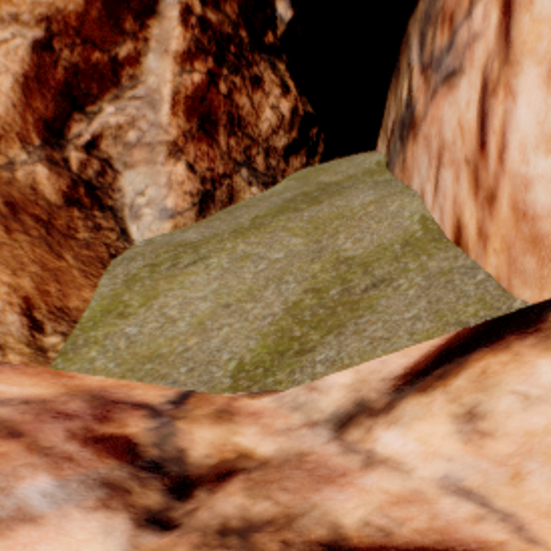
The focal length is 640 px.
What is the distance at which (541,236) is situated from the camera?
5.18 metres

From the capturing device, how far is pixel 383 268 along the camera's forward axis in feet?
23.9

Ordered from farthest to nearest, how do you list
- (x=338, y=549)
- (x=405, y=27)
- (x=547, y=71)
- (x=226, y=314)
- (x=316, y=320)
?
1. (x=405, y=27)
2. (x=226, y=314)
3. (x=316, y=320)
4. (x=547, y=71)
5. (x=338, y=549)

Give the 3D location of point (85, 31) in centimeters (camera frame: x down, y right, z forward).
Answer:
(-325, -248, 1009)

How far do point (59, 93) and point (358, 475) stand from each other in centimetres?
837

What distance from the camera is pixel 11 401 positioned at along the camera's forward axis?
187 inches

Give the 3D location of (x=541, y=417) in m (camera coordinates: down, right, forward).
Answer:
(0.81, 1.53, 3.41)

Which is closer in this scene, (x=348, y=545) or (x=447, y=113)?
(x=348, y=545)

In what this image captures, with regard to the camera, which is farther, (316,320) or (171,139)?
(171,139)

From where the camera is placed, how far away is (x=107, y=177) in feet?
35.5

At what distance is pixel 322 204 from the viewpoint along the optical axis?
10133 mm

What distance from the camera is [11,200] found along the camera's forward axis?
9195 millimetres

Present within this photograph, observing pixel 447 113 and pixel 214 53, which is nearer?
pixel 447 113

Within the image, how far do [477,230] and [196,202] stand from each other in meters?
5.87

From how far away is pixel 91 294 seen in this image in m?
9.28

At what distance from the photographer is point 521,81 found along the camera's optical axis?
5636 mm

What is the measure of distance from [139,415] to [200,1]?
8.19 meters

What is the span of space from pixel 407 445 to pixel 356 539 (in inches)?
30.6

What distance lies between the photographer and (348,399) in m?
4.22

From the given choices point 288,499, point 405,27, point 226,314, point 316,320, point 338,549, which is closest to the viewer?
point 338,549

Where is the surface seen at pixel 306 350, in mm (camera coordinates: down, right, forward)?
(756, 333, 6208)

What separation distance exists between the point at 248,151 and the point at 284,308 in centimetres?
571

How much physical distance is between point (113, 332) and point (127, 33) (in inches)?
184
